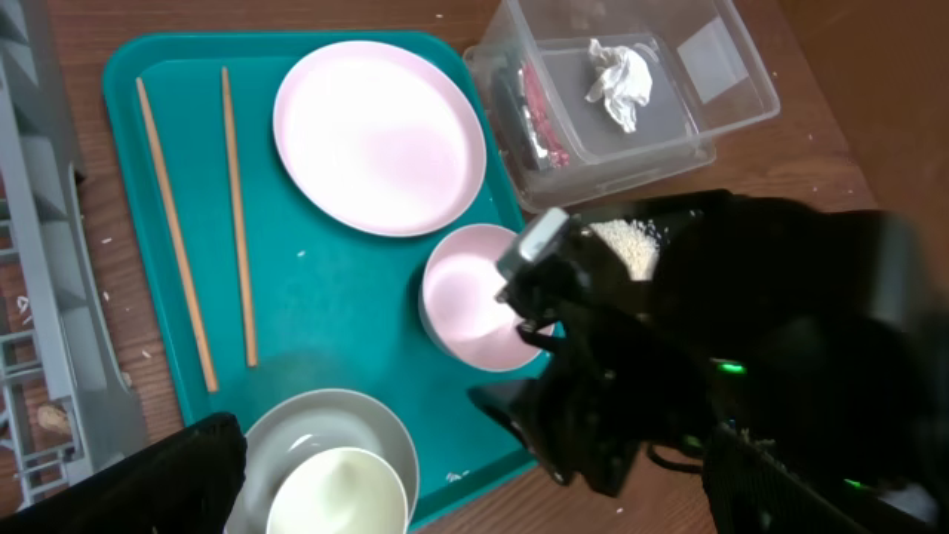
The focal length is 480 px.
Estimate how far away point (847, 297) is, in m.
0.123
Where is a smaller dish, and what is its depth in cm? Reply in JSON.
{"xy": [469, 324], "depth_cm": 41.1}
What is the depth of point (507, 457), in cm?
40.2
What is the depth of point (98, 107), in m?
0.350
